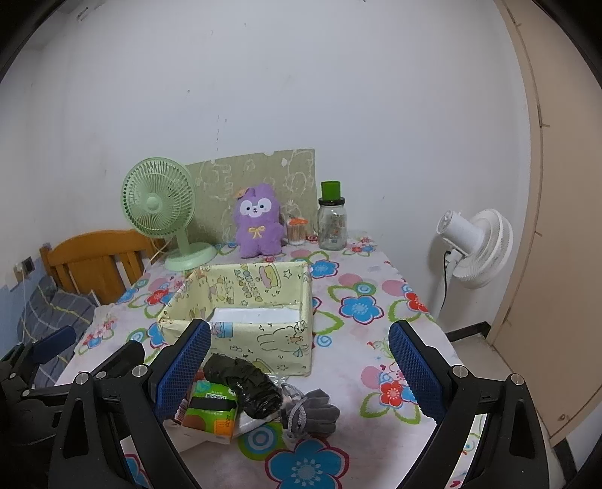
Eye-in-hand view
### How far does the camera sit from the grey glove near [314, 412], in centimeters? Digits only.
20.4

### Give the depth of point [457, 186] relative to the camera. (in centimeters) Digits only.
71.1

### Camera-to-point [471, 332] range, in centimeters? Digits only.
106.5

